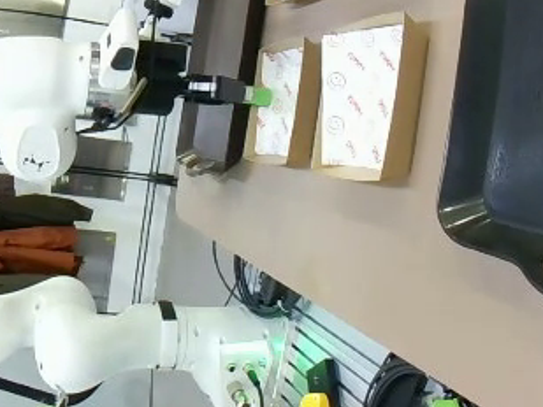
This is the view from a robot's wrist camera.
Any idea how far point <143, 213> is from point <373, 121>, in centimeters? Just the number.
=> 392.7
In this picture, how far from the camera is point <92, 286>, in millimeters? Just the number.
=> 4255
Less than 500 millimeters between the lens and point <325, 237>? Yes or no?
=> no
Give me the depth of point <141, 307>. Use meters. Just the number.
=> 1.033
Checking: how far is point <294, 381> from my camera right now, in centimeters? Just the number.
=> 97.3
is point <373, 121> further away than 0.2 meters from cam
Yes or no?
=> yes
